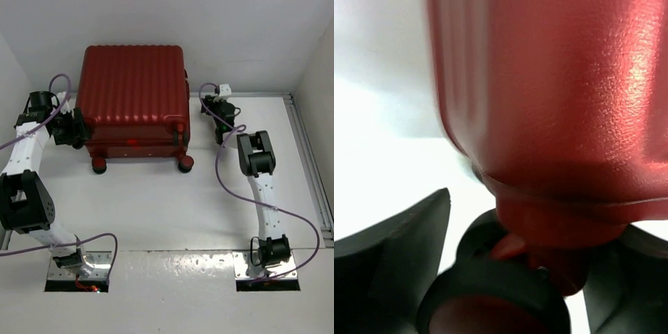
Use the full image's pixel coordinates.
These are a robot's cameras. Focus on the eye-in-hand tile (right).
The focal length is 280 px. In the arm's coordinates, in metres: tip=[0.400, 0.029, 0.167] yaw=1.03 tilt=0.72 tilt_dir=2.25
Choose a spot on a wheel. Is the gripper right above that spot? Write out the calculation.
Wheel: pixel (490, 290)
Spot straight below the gripper: (508, 197)
Gap right in the image: about -0.023 m
Gap up in the image: about -0.006 m
Image right, in the arm's axes = (cos(yaw), sin(yaw)) = (cos(1.03), sin(1.03)) = (0.515, 0.857)
Image up, in the arm's axes = (-sin(yaw), cos(yaw)) = (-0.857, 0.515)
Move = gap right * image right + gap up * image up = -0.023 * (0.515, 0.857) + (-0.006) * (-0.857, 0.515) = (-0.007, -0.023) m
Target = tip + move = (0.400, 0.029) + (-0.007, -0.023) = (0.393, 0.006) m
Distance to move = sqrt((-0.007)^2 + (-0.023)^2) = 0.024 m
Lined up (within 0.02 m)? 0.024 >= 0.02, so no
